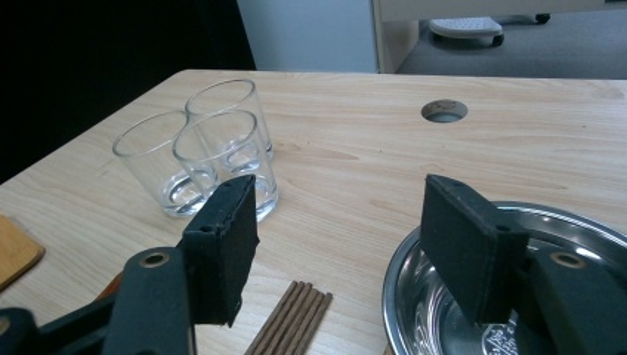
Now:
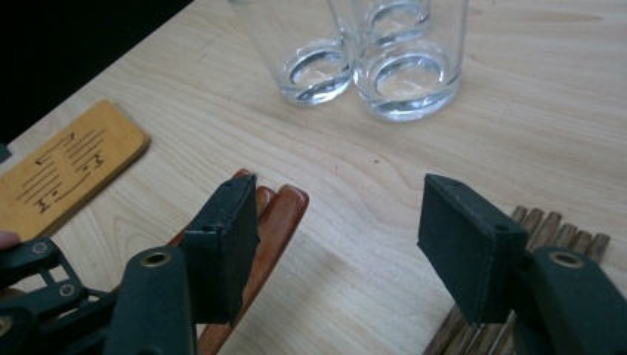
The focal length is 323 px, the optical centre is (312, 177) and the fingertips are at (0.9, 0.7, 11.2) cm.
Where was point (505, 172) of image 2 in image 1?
[292, 259]
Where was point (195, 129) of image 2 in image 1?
[89, 239]
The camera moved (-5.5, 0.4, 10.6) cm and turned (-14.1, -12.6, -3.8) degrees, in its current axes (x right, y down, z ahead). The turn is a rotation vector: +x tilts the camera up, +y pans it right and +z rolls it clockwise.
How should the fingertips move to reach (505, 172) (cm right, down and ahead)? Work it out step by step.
Same point in image 1: (292, 259)
Lens distortion: small
Without the rotation = (292, 259) rotated by (14.1, 12.6, 3.8) degrees = (361, 179)
Parallax in x = 361 - 505 = -144 px
Pixels from centre = 361 - 312 = 49 px
Depth = (focal length * move right - pixels from centre * move ahead) / parallax = (323 * (-5.5) - 49 * 10.6) / (-144) = (-1776.5 - 519.4) / (-144) = -2295.9 / (-144) = 15.9 cm
Right of the camera = (x - centre x) * depth / focal length = (505 - 312) * 15.9 / 323 = 9.5 cm
Down from the camera = (y - centre y) * depth / focal length = (172 - 177) * 15.9 / 323 = -0.2 cm
Offset = (right, down, depth) - fingertips = (9.5, -0.2, 15.9) - (0.9, 0.7, 11.2) = (8.6, -0.9, 4.7) cm
Between the fingers? no
